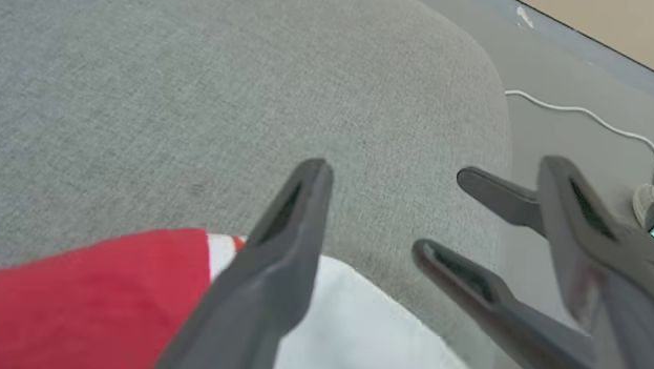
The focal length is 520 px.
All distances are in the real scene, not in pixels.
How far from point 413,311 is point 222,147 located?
118 millimetres

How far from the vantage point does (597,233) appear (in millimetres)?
77

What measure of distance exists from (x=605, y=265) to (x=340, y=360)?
6.27 inches

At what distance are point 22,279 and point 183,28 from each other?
6.93 inches

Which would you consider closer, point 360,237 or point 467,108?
point 360,237

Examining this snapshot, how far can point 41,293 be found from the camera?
166 mm

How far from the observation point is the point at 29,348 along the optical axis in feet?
0.52

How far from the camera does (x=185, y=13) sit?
0.31 m

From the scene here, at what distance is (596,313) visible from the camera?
0.07 m

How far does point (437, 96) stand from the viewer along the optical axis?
0.36 metres

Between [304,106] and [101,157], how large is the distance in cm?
10.6

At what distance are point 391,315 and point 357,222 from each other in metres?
0.06

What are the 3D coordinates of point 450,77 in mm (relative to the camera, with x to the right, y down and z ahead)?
(92, -79, 377)

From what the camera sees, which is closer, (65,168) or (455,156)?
(65,168)

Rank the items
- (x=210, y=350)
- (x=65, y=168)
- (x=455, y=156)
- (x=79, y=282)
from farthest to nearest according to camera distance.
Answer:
1. (x=455, y=156)
2. (x=65, y=168)
3. (x=79, y=282)
4. (x=210, y=350)

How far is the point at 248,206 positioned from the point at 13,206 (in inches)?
3.40

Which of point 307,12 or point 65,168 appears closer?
point 65,168

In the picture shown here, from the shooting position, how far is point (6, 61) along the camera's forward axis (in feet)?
0.82

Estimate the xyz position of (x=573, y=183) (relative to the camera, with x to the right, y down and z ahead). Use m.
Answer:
(0.043, 0.000, 0.087)

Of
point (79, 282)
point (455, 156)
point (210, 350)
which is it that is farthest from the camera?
point (455, 156)

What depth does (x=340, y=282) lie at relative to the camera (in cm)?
22.5

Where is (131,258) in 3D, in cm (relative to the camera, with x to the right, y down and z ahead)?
(-6.0, 2.2, 18.0)

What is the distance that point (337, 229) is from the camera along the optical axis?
259 millimetres
